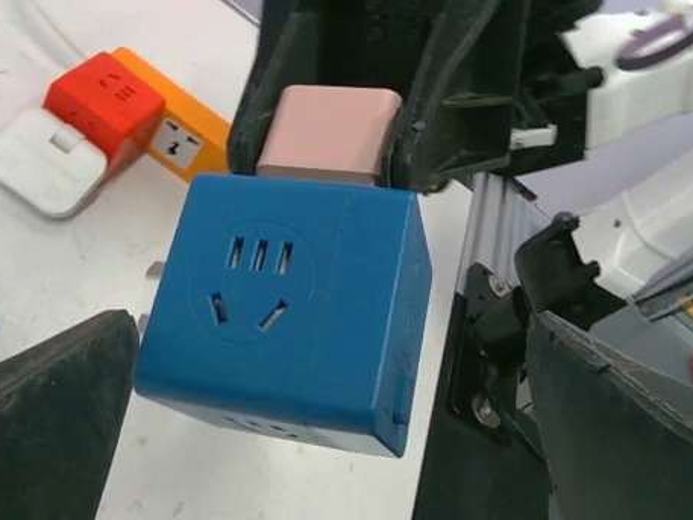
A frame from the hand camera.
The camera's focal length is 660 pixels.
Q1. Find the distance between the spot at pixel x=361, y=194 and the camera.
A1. Looks like 15.7cm.

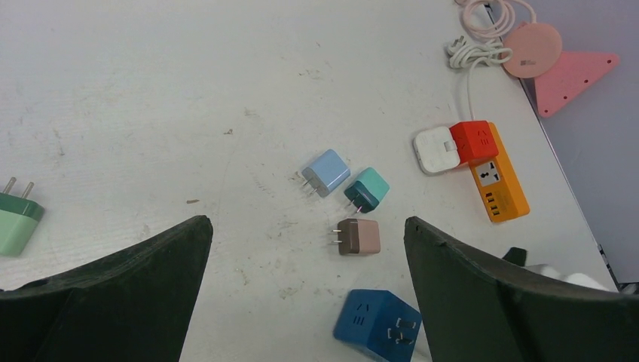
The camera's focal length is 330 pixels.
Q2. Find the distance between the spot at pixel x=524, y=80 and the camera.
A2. Looks like 69.9cm.

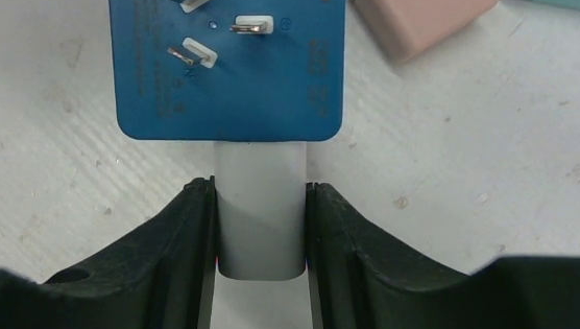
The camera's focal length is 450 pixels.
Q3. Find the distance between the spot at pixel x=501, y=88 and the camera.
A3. Looks like 18.7cm.

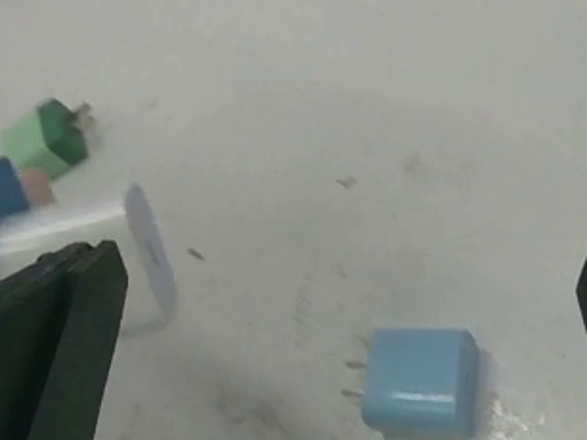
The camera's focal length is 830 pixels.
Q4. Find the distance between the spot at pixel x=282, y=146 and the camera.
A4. Looks like 47.8cm.

